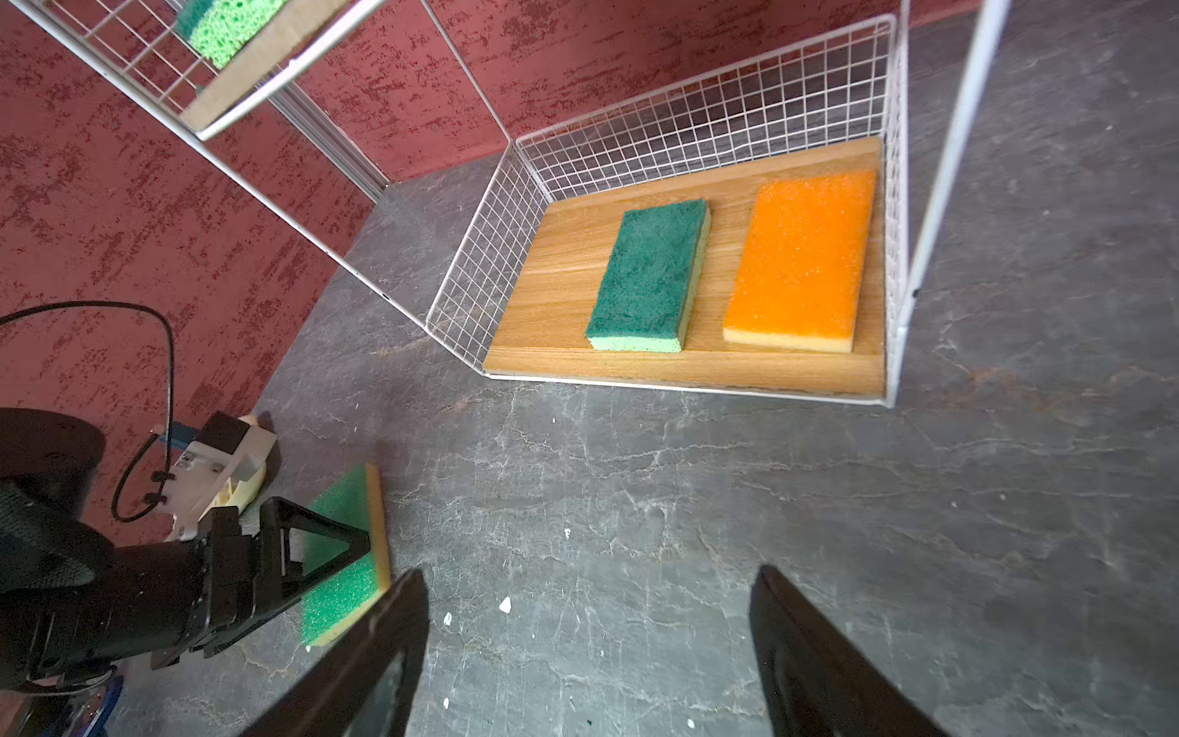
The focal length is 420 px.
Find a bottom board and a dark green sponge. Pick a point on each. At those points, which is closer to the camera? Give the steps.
Bottom board: at (538, 346), depth: about 34.7 cm
Dark green sponge: at (653, 272), depth: about 30.0 cm
Depths: 30.0 < 34.7
Closer: dark green sponge
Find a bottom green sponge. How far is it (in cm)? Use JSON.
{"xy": [338, 602], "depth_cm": 32.3}
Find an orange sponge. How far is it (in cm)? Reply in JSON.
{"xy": [796, 293], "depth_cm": 24.2}
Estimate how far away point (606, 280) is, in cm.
32.2
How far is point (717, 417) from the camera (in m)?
0.265
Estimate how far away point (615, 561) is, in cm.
25.3
